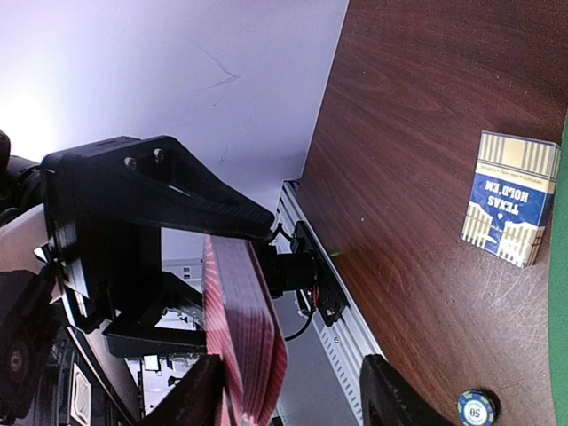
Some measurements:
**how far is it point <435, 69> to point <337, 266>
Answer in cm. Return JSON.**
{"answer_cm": 30.4}

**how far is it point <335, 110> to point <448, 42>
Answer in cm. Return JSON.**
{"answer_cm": 23.0}

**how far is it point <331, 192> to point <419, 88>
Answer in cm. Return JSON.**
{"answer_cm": 22.2}

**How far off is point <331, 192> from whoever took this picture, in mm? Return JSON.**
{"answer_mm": 468}

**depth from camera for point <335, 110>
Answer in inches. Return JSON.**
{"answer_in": 17.8}

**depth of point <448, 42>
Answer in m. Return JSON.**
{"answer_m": 0.238}

